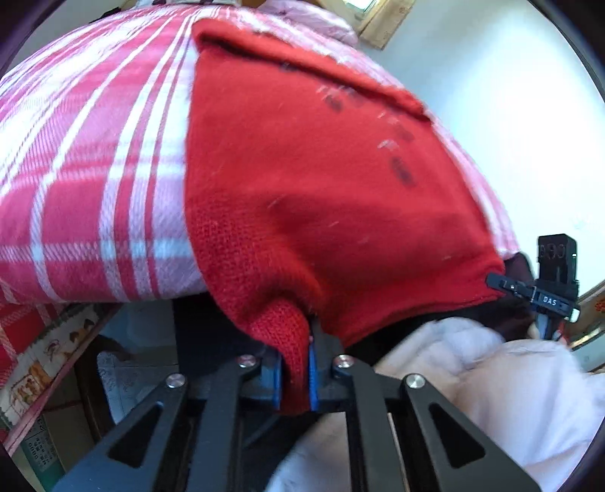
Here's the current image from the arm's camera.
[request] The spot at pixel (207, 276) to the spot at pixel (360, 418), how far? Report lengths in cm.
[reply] 6.7 centimetres
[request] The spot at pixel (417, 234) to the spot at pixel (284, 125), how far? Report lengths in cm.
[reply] 10.4 centimetres
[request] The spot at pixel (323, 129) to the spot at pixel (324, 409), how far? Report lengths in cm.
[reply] 15.1 centimetres
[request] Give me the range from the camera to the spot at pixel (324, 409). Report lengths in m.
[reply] About 0.063 metres from the camera.
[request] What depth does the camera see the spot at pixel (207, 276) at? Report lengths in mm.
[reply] Around 79 millimetres.
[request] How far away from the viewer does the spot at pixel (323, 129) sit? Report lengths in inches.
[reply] About 5.3 inches from the camera.
